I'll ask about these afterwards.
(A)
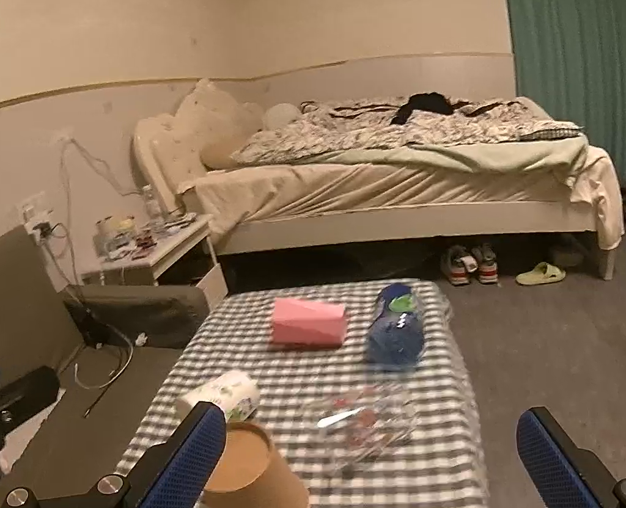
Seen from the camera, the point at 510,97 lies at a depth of 2.5 m.
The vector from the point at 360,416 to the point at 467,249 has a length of 1.4 m.
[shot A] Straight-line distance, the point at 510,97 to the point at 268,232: 2.2 m.
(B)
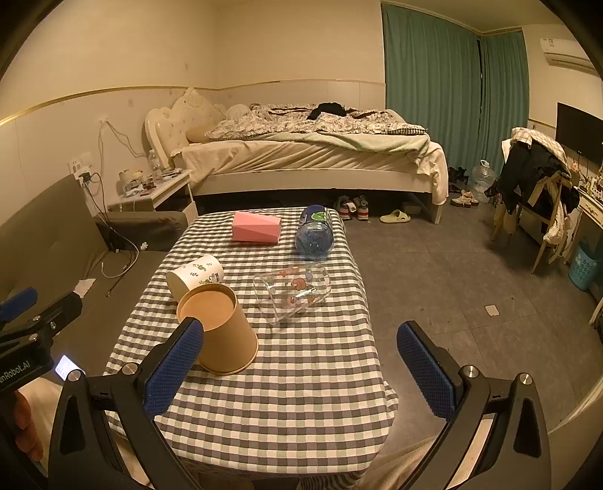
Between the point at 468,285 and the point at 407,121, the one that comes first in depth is the point at 468,285.
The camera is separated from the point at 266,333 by 0.3 m.
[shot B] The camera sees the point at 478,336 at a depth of 0.8 m.
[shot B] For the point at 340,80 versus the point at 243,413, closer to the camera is the point at 243,413.
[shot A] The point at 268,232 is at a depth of 1.6 m.
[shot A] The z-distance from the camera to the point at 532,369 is 1.0 m.
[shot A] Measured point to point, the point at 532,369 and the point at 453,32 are 2.5 m apart.
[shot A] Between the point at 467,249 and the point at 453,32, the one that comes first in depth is the point at 467,249.
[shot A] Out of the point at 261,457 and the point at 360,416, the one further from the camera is the point at 360,416.
